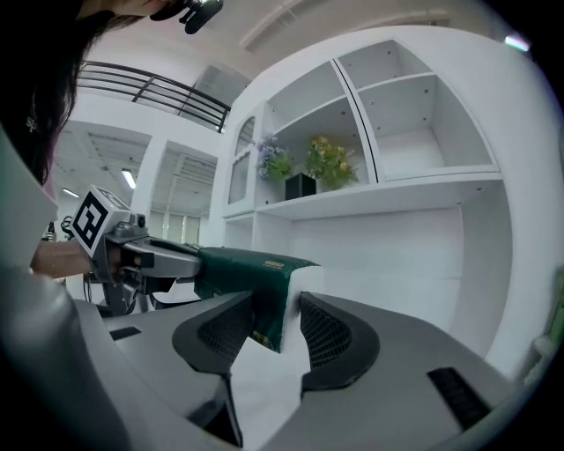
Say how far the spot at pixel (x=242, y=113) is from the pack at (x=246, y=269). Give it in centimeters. 210.2
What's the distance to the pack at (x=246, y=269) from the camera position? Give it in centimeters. 11.5
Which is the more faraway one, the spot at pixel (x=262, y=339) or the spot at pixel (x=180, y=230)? spot at pixel (x=180, y=230)
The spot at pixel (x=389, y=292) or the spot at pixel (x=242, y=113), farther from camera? spot at pixel (x=242, y=113)
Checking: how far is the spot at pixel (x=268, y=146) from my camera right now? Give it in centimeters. 45.1
